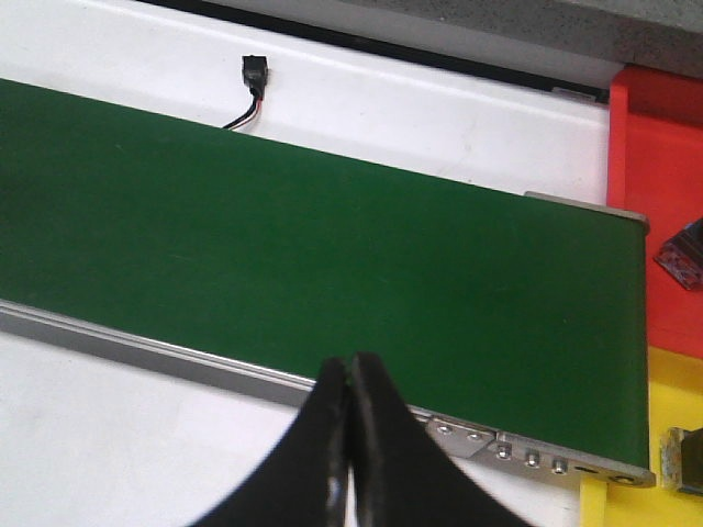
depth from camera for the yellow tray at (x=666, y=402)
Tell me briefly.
353 millimeters or so.
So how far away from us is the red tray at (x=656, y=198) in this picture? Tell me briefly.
About 431 millimeters from the camera.
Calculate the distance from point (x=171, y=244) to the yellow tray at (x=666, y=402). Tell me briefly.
approx 327 millimeters
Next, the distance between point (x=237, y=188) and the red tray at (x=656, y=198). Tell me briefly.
Best guess: 326 millimeters.
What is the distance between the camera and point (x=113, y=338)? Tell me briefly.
Estimated at 296 millimeters.
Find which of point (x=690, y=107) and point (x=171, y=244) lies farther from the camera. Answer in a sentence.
Point (x=690, y=107) is the more distant one.
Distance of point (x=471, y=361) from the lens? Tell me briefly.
Maybe 292 millimeters.
